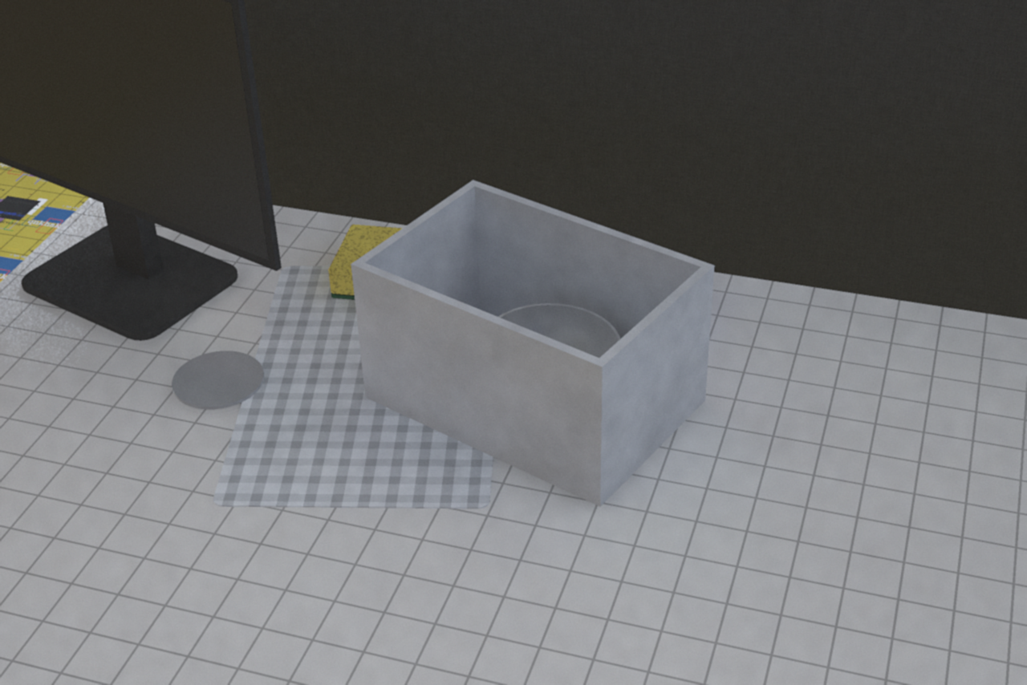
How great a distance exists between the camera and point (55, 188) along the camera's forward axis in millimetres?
3219

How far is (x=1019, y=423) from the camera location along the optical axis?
1519 millimetres

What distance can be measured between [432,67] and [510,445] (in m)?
0.762

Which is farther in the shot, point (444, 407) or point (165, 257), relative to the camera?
point (165, 257)

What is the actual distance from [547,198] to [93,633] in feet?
3.325

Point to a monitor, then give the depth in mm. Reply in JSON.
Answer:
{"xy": [139, 149], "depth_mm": 1616}

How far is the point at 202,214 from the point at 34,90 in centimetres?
25.9

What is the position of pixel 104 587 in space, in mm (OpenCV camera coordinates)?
(-376, 226, 1362)

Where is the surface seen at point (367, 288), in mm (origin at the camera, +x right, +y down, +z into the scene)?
(-147, -54, 1481)

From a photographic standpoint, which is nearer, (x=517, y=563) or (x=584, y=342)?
(x=517, y=563)

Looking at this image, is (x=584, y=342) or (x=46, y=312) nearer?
(x=584, y=342)

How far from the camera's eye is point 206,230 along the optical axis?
162.1cm

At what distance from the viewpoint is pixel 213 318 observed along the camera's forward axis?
5.594ft

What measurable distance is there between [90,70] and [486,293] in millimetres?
494

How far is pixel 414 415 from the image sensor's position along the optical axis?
1540mm

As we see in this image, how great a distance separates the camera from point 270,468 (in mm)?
1489

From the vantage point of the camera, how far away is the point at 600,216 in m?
2.102

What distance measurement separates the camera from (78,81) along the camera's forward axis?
1617mm
